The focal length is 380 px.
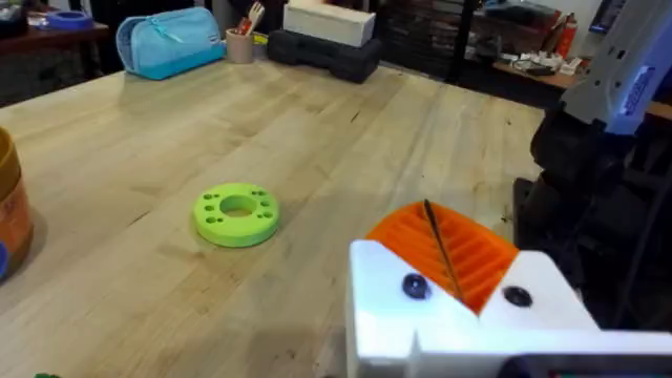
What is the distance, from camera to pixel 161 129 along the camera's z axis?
56.1 centimetres

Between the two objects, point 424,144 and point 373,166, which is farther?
point 424,144

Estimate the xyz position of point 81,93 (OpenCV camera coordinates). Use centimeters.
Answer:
(-40.4, -15.9, 61.3)

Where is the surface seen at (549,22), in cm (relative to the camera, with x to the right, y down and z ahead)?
(92.6, -72.8, 163.3)

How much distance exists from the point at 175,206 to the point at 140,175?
0.255 ft

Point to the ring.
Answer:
(236, 214)

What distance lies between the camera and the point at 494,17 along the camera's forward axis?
162.6cm

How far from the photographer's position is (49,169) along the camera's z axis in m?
0.45

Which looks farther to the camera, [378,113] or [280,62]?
[280,62]

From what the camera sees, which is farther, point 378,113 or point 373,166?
point 378,113

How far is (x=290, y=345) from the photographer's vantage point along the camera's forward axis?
31.1 cm

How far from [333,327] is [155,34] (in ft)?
2.04

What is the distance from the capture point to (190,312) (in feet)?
1.06

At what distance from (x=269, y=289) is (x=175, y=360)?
3.80 inches

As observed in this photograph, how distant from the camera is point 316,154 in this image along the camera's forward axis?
0.57 m

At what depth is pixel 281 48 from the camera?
86.0cm

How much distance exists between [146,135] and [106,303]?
29.2 centimetres

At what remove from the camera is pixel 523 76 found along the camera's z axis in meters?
1.49
